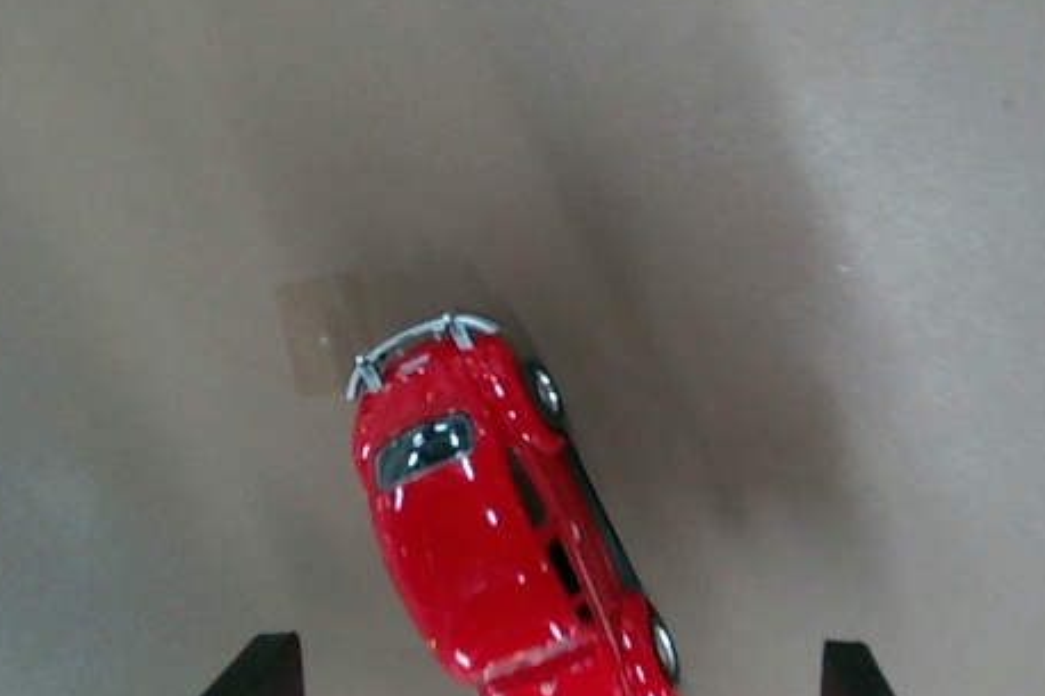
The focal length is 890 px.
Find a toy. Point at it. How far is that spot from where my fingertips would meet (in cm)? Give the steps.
Where the fingertips would meet: at (570, 662), depth: about 16.4 cm
Toy: at (509, 564), depth: about 17.9 cm
Forward = object depth - fingertip depth = 17.9 - 16.4 = 1.5 cm
Right of the fingertips: about -1.3 cm
Down from the fingertips: about -1.4 cm
Distance = sqrt(forward^2 + right^2 + down^2) = sqrt(1.5^2 + (-1.3)^2 + (-1.4)^2) = 2.4 cm
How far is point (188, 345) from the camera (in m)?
0.222
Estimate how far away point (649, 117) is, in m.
0.202
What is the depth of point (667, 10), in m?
0.198
